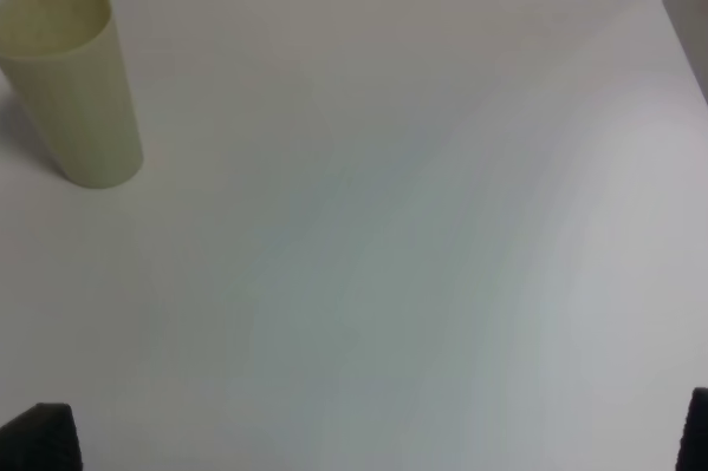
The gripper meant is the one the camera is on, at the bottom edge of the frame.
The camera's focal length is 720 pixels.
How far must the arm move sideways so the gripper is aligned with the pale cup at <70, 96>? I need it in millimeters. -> left by 155
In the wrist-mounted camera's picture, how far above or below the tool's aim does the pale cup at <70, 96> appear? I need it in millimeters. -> up by 16
